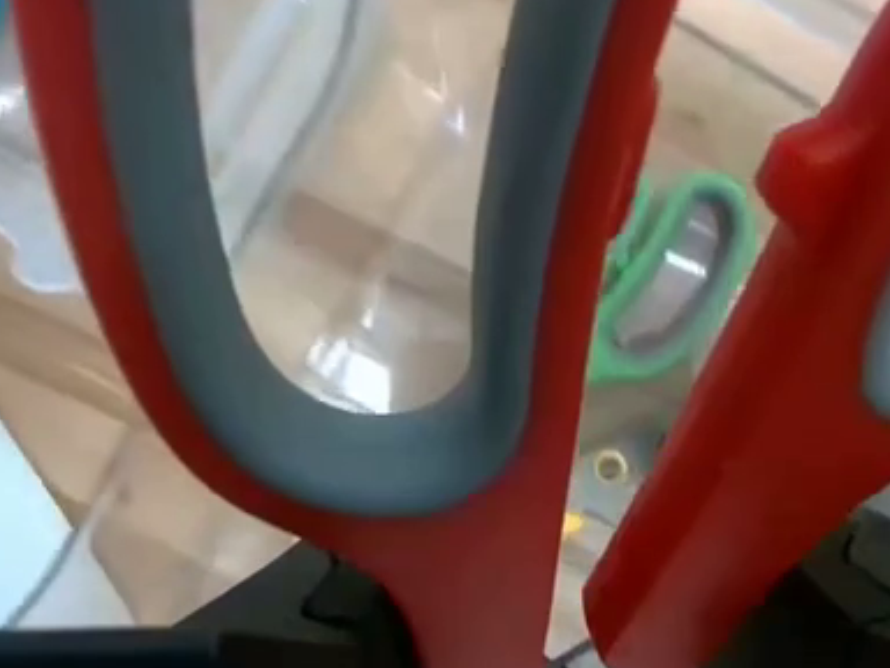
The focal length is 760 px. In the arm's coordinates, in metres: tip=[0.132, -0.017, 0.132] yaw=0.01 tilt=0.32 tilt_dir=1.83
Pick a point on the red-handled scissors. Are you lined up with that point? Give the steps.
Red-handled scissors: pixel (529, 335)
Going straight down, the gripper lands at: (574, 477)
Offset right in the image ≈ -0.004 m
Offset up in the image ≈ 0.022 m
Image right, in the arm's axes = (cos(yaw), sin(yaw)) = (cos(0.01), sin(0.01)) = (1.000, 0.010)
Image up, in the arm's axes = (-sin(yaw), cos(yaw)) = (-0.010, 1.000)
Move = offset right * image right + offset up * image up = -0.004 * (1.000, 0.010) + 0.022 * (-0.010, 1.000) = (-0.004, 0.022) m
Goal = tip + move = (0.132, -0.017) + (-0.004, 0.022) = (0.128, 0.005) m
Length of the move = sqrt((-0.004)^2 + 0.022^2) = 0.022 m
Lined up (within 0.02 m)? 0.022 >= 0.02, so no
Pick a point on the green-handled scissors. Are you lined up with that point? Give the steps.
Green-handled scissors: pixel (657, 286)
Going straight down, the gripper lands at: (574, 477)
Offset right in the image ≈ 0.029 m
Offset up in the image ≈ 0.033 m
Image right, in the arm's axes = (cos(yaw), sin(yaw)) = (cos(0.01), sin(0.01)) = (1.000, 0.010)
Image up, in the arm's axes = (-sin(yaw), cos(yaw)) = (-0.010, 1.000)
Move = offset right * image right + offset up * image up = 0.029 * (1.000, 0.010) + 0.033 * (-0.010, 1.000) = (0.029, 0.033) m
Goal = tip + move = (0.132, -0.017) + (0.029, 0.033) = (0.161, 0.016) m
Length of the move = sqrt(0.029^2 + 0.033^2) = 0.044 m
Lined up (within 0.02 m)? 0.044 >= 0.02, so no
